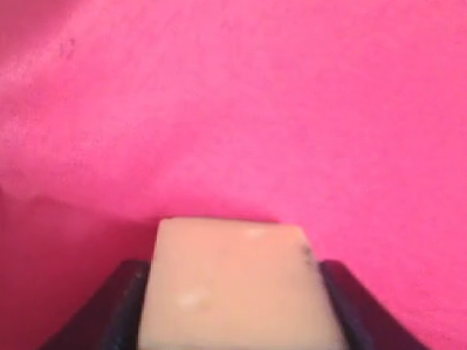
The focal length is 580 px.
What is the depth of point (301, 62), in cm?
13.9
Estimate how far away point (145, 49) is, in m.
0.134
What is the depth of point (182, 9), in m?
0.136
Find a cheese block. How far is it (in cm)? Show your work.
Position in the image: (242, 348)
Opposite edges: (139, 332), (341, 332)
Apparent size = 341 - 139 = 202 px
True size ≈ 3.1 cm
Depth = focal length · true size / apparent size = 580 · 3.1 / 202 = 8.9 cm
